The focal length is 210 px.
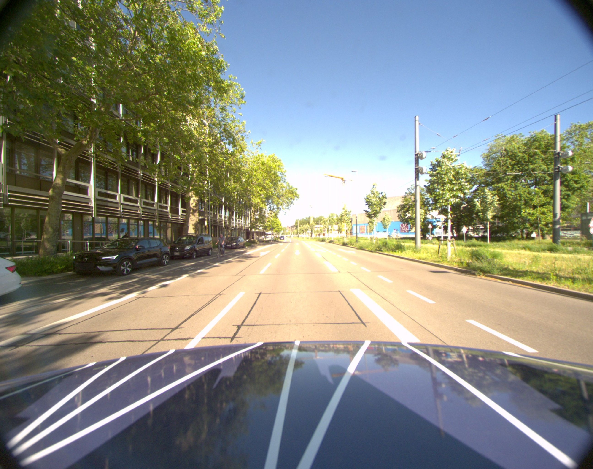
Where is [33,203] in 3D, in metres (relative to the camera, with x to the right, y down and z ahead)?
(-15.97, -1.99, 12.60)

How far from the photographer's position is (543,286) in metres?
5.56

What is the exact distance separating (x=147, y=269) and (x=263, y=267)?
6283 mm

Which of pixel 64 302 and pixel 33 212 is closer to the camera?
pixel 64 302

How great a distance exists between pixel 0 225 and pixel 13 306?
27.7 m

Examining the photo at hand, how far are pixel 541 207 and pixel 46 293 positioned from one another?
2080 inches

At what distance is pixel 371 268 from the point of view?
9.74 metres

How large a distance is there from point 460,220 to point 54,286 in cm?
5921

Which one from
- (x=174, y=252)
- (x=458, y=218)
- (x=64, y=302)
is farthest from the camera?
(x=458, y=218)

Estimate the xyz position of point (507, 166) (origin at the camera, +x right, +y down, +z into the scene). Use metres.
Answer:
(34.57, -11.58, 34.30)

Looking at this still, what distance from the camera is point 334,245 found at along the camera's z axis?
29564 millimetres

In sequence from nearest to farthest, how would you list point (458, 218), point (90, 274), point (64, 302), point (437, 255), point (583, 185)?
point (64, 302)
point (90, 274)
point (437, 255)
point (583, 185)
point (458, 218)

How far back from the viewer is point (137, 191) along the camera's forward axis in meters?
22.6

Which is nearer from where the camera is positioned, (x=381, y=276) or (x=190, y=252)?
(x=381, y=276)

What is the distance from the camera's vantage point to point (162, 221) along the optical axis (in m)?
24.7

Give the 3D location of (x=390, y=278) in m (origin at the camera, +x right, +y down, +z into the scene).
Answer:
(3.40, 1.54, 7.64)

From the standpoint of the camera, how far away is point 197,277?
8929mm

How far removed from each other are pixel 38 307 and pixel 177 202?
90.4 ft

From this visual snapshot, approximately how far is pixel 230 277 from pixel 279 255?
881cm

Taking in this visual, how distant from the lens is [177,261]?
14386 millimetres

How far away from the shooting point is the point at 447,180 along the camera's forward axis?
9.94 m

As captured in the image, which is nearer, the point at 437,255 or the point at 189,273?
the point at 189,273

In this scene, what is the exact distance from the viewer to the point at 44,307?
18.2ft
